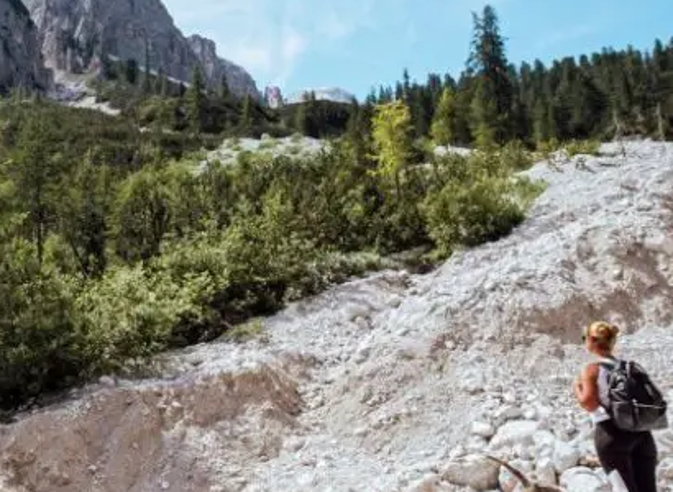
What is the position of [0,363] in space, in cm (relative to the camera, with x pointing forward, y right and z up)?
(1029, -452, -159)

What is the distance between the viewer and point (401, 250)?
18.0m

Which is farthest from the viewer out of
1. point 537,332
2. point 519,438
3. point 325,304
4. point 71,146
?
point 71,146

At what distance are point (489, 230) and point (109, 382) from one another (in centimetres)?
980

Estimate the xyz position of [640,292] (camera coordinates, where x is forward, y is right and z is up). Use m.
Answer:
(11.71, 4.01, -0.62)

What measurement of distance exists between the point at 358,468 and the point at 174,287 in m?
5.30

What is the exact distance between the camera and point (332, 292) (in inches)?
579

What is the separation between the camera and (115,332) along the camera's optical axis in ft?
37.2

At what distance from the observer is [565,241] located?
13159mm

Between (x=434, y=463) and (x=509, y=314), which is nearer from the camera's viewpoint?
(x=434, y=463)

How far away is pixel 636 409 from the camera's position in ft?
19.0

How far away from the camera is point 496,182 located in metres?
19.3

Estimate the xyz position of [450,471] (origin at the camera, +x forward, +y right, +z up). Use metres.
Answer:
(7.83, 1.01, -2.10)

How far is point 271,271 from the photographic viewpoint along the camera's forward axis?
14.8 m

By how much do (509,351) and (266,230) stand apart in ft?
21.0

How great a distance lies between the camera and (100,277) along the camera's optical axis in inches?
605

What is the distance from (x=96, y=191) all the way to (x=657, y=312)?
86.5 feet

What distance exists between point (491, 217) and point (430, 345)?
7509 mm

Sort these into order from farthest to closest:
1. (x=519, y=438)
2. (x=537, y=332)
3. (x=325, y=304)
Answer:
(x=325, y=304), (x=537, y=332), (x=519, y=438)

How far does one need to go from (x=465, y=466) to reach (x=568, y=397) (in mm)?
2425

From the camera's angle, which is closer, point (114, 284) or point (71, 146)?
point (114, 284)

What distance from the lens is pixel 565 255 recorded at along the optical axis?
12619 millimetres

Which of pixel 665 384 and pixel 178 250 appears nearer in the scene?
pixel 665 384
